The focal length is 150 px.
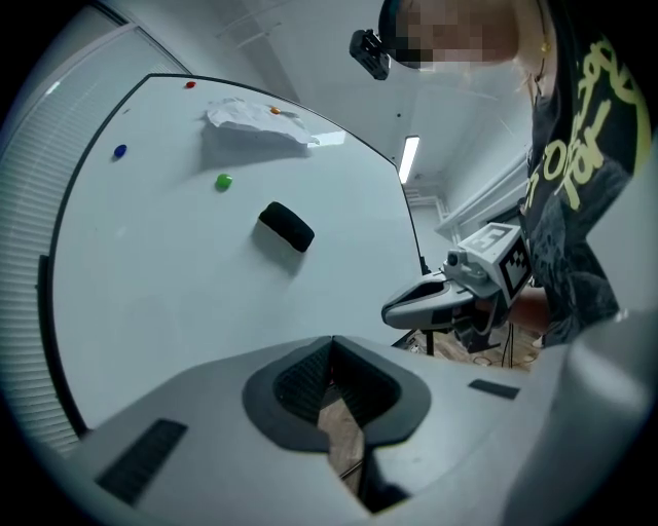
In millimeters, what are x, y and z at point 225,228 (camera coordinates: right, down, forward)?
(-179, -63, 236)

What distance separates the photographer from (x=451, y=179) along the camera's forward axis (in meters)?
2.659

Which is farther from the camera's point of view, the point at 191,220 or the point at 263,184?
the point at 263,184

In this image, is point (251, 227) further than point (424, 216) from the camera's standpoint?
No

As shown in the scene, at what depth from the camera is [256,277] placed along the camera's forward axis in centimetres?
25.5

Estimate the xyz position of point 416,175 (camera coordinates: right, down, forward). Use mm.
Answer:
(1925, -1981, 2877)

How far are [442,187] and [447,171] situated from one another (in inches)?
20.01

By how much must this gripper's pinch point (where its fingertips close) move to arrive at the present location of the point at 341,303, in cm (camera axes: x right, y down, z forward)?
(2.1, 3.7, 24.3)

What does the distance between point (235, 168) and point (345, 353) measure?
1.189 ft

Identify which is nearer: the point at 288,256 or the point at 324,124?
the point at 288,256

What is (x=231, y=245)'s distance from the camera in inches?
9.41

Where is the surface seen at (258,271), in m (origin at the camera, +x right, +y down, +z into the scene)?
(-0.124, 0.012, 0.259)

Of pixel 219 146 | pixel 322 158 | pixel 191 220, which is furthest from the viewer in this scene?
pixel 322 158

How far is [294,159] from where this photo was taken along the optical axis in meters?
0.352

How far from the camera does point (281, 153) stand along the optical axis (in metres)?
0.330

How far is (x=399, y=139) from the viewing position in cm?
208.0

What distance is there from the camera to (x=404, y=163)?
88.79 inches

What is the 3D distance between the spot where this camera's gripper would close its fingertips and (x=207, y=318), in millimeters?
214

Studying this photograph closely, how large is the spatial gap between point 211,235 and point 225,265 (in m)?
0.056

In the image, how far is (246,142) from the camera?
0.276m

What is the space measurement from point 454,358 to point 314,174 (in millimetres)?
1877

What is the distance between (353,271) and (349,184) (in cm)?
28.4

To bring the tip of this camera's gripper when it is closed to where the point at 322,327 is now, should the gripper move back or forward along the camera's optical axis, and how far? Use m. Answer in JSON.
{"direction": "forward", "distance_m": 0.201}

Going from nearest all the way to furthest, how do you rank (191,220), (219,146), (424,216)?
(191,220) < (219,146) < (424,216)

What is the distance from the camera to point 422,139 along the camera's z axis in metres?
2.005

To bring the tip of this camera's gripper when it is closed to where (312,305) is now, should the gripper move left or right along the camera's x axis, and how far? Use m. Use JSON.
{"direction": "left", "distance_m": 0.043}

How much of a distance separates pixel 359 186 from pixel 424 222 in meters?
3.565
